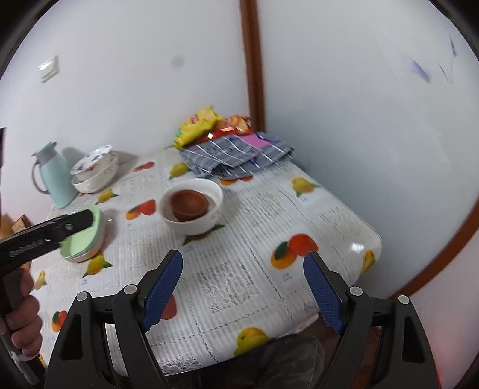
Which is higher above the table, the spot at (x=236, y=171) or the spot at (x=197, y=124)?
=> It's the spot at (x=197, y=124).
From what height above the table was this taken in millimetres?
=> It's 260 millimeters up.
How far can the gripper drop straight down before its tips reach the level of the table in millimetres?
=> I'd estimate 145 millimeters.
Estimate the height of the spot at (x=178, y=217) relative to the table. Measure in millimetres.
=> It's 41 millimeters up.
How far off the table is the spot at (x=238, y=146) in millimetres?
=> It's 32 millimeters up.
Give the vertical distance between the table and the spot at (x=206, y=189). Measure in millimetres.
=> It's 40 millimeters up.
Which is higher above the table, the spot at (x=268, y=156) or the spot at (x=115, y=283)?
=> It's the spot at (x=268, y=156).
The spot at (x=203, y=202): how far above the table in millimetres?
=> It's 39 millimeters up.
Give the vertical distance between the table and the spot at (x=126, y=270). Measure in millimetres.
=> Its height is 0 millimeters.
